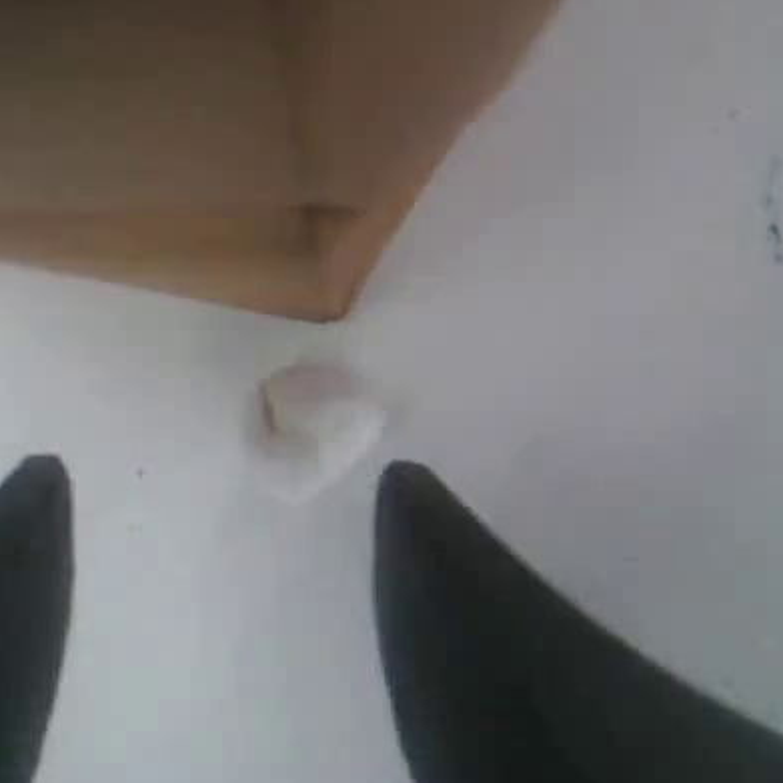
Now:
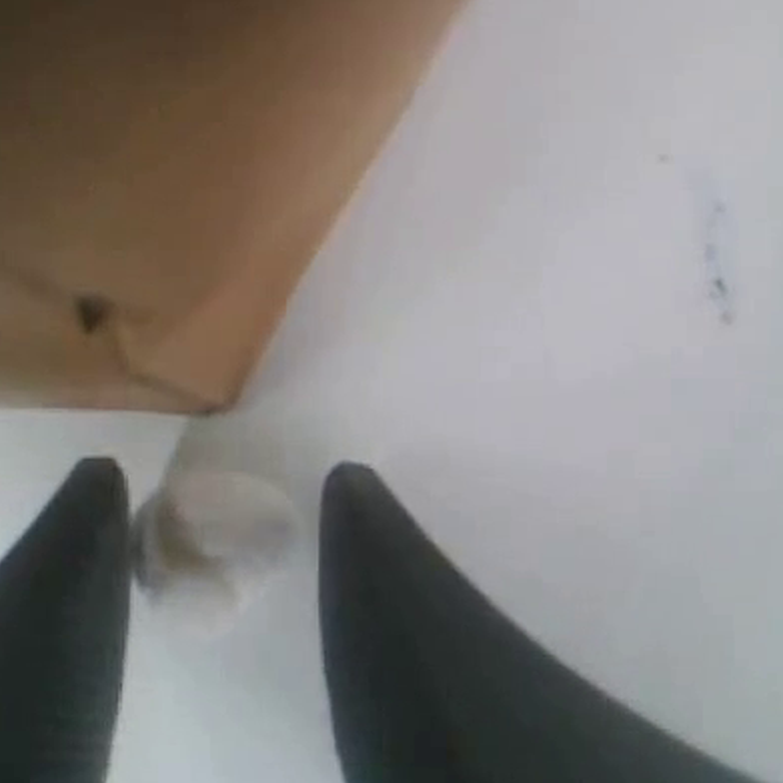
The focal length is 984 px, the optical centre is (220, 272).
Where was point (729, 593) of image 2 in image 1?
[765, 504]
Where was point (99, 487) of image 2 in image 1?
on the gripper
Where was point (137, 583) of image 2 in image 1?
[248, 463]
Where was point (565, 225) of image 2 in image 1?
[640, 178]
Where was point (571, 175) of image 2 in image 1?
[648, 134]
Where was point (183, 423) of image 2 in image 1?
[293, 331]
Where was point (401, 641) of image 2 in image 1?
on the gripper
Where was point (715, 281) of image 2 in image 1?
[772, 228]
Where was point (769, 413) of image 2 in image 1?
out of view
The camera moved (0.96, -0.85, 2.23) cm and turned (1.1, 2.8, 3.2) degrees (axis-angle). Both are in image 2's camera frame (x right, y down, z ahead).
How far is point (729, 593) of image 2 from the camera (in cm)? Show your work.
In image 1: (765, 504)
Lens distortion: small
Without the rotation = (765, 504) rotated by (-1.1, -2.8, -3.2) degrees = (718, 489)
Parallax in y = 489 - 593 = -104 px
Pixels from centre = 489 - 272 = 217 px
Depth = (focal length * move down - pixels from centre * move ahead) / parallax = (984 * (-0.85) - 217 * 2.23) / (-104) = (-836.4 - 483.91) / (-104) = -1320.31 / (-104) = 12.7 cm
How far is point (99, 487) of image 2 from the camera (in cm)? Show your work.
In image 1: it moves with the camera, so can't triangulate
Estimated depth: about 10.6 cm
